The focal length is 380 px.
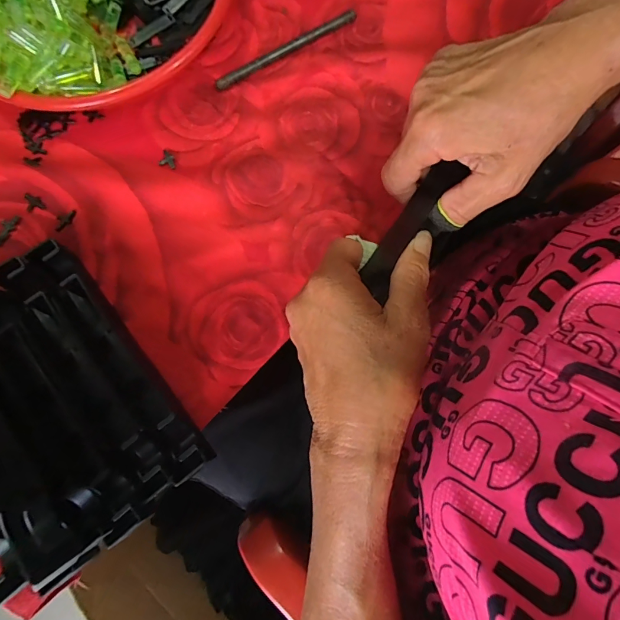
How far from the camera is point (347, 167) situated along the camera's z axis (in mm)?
317

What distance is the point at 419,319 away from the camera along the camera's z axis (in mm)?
197

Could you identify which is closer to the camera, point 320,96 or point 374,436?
point 374,436

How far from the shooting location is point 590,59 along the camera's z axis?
18.4 centimetres

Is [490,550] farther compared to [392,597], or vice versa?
[392,597]

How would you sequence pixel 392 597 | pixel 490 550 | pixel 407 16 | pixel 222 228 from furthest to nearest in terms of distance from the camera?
pixel 407 16 → pixel 222 228 → pixel 392 597 → pixel 490 550

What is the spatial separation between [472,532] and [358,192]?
0.797ft

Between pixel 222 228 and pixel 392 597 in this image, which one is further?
pixel 222 228

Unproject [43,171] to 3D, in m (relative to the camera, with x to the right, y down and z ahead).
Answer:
(-0.221, -0.115, 0.319)

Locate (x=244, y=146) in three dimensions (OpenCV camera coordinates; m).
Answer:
(-0.055, -0.137, 0.322)

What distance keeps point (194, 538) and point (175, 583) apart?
9.6cm

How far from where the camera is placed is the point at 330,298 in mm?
196

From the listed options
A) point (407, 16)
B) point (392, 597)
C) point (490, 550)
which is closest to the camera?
point (490, 550)

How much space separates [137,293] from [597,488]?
29.6 centimetres

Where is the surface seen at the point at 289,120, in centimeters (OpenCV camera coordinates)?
(-1.7, -16.1, 32.6)

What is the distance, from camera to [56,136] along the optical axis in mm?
334

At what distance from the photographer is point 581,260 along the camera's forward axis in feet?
0.662

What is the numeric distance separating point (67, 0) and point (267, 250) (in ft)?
0.882

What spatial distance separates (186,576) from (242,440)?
453 millimetres

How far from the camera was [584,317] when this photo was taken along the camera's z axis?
0.583 feet

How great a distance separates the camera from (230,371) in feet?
0.928

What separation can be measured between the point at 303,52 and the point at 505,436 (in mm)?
340

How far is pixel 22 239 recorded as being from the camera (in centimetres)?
31.3
